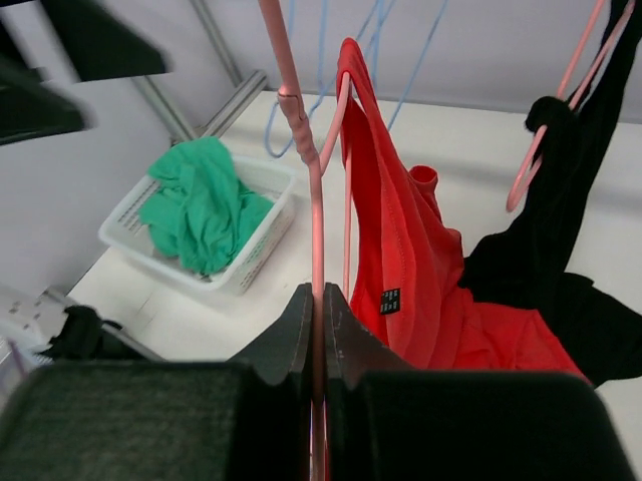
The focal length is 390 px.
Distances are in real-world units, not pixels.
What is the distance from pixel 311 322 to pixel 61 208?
0.907 meters

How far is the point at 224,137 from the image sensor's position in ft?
3.299

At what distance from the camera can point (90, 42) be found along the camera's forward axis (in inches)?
10.15

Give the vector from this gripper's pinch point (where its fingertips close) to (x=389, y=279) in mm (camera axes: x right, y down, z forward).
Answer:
(48, 5, 120)

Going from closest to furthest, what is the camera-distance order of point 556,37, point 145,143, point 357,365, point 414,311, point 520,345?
1. point 357,365
2. point 414,311
3. point 520,345
4. point 556,37
5. point 145,143

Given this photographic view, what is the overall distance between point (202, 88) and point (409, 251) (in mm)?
961

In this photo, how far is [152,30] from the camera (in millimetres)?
892

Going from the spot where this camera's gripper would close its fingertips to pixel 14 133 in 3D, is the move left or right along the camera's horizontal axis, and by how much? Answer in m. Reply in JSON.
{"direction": "left", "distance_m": 0.153}

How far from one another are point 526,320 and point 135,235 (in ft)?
2.391

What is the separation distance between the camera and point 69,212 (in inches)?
32.90

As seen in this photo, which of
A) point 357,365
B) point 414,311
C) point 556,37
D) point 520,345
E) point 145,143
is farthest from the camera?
point 145,143

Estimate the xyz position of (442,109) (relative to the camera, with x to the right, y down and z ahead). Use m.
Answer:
(0.256, -0.289, 0.826)

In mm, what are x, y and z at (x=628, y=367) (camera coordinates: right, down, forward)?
(365, 145, 462)

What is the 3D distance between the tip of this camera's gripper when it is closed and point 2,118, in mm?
180

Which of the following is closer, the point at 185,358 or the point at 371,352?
the point at 371,352

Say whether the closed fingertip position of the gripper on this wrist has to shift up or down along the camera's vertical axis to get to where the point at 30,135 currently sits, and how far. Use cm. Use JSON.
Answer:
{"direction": "up", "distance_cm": 7.4}

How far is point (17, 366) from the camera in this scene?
0.748 m

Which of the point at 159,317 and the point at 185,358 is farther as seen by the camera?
the point at 159,317

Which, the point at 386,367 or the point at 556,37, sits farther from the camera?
the point at 556,37

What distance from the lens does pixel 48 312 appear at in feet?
1.826

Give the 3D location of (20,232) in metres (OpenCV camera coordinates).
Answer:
(-0.600, -0.025, 0.770)

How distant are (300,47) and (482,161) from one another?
20.47 inches

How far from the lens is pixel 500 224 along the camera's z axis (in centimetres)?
62.9

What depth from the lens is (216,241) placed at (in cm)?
66.2

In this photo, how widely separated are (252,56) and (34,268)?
729mm

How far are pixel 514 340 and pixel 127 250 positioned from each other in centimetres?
63.3

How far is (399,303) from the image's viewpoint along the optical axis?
0.856ft
